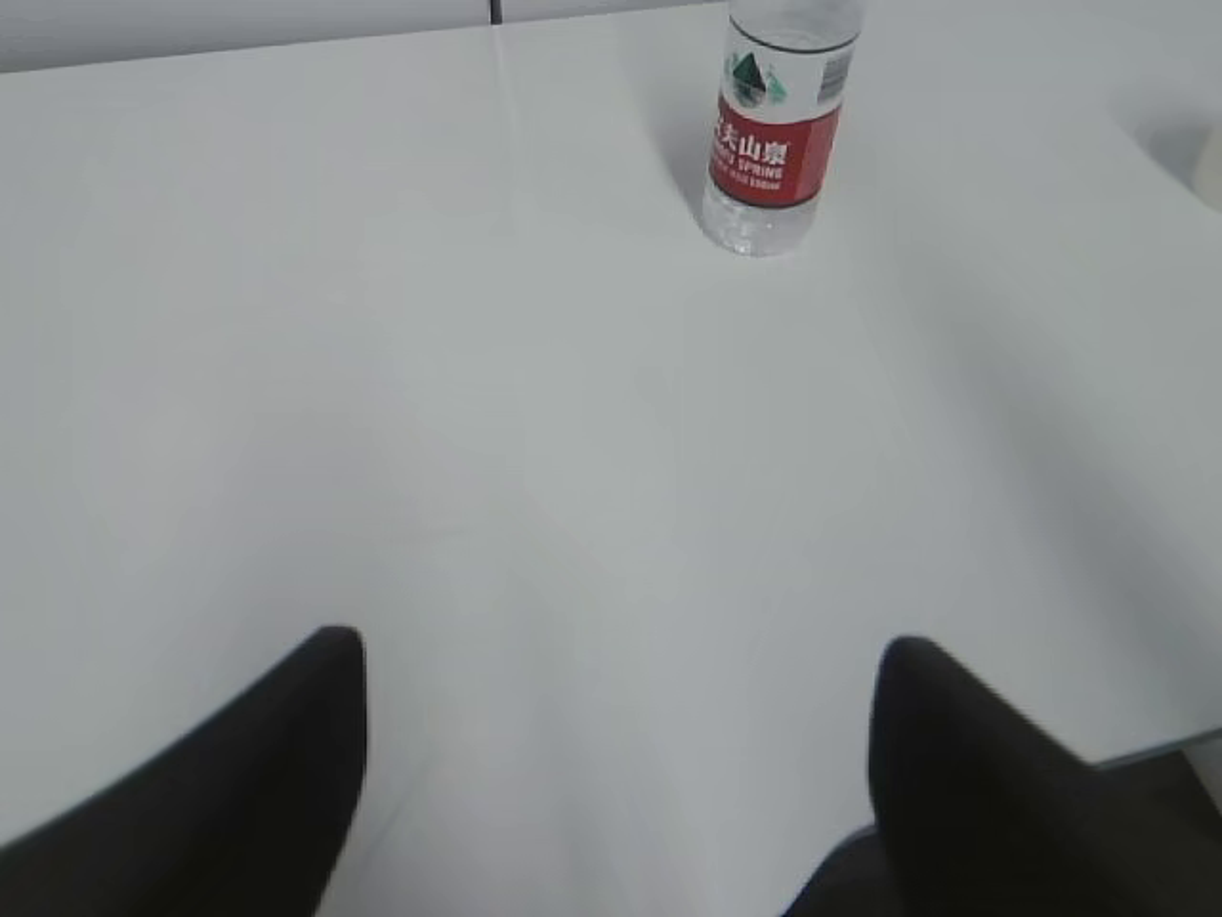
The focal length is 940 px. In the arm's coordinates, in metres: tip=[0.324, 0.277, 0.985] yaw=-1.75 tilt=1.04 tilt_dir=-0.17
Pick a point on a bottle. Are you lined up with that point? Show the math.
Bottle: pixel (791, 46)
Going straight down, the gripper lands: below the image
Offset right in the image ≈ 0.073 m
Offset up in the image ≈ 0.349 m
Image right, in the arm's axes = (cos(yaw), sin(yaw)) = (cos(-1.75), sin(-1.75)) = (-0.178, -0.984)
Image up, in the arm's axes = (-sin(yaw), cos(yaw)) = (0.984, -0.178)
Move = offset right × image right + offset up × image up = 0.073 × (-0.178, -0.984) + 0.349 × (0.984, -0.178) = (0.330, -0.134) m
New position = tip + move = (0.324, 0.277) + (0.330, -0.134) = (0.654, 0.143) m
Distance to move = √(0.330² + (-0.134)²) = 0.356 m
Lined up (within 0.02 m)? 0.356 ≥ 0.02, so no
